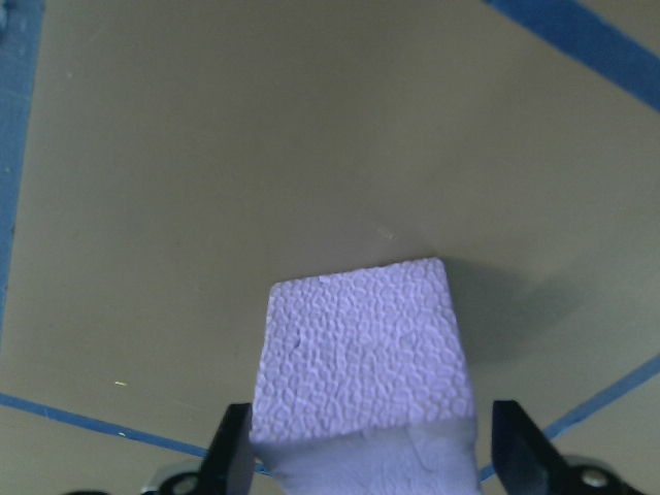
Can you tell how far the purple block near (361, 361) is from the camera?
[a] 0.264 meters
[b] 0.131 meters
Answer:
b
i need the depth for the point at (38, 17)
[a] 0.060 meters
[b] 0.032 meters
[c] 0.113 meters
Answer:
c
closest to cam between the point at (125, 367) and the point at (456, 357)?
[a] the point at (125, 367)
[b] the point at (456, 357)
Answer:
b
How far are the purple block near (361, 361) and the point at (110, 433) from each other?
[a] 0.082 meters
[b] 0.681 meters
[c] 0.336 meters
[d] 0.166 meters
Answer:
d
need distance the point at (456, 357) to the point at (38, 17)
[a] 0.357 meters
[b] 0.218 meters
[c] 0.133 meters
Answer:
c
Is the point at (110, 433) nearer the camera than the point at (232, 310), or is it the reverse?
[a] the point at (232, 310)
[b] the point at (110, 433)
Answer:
a
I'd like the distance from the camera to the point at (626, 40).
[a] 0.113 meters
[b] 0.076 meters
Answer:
a
